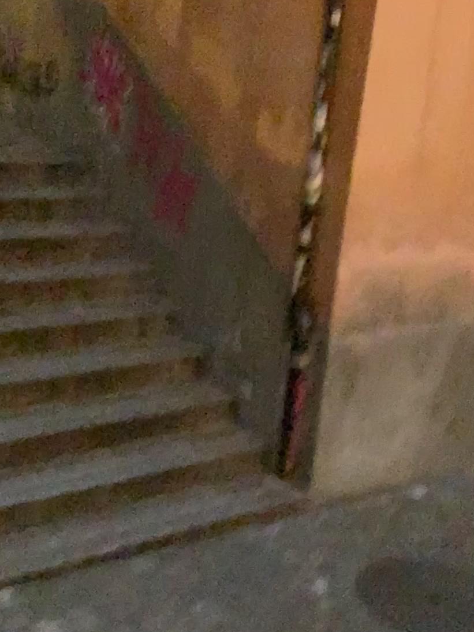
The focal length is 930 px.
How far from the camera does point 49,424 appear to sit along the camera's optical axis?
4.50 m

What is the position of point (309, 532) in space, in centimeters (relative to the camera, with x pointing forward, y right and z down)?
(452, 35, 106)

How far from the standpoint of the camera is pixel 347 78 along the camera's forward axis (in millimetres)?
4260

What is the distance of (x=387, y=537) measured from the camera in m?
4.52

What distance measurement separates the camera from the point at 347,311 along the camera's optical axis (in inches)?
185

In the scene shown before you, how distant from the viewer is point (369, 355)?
4.86 m

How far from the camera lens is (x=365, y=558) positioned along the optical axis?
14.1ft

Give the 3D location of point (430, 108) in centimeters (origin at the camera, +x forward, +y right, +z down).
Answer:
(460, 94, -100)

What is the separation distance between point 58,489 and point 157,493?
1.69 feet

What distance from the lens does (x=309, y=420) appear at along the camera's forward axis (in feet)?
15.8

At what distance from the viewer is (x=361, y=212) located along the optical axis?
4.51 metres

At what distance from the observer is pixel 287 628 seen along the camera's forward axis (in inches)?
147

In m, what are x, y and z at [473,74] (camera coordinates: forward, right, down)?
(4.76, 1.19, -1.21)
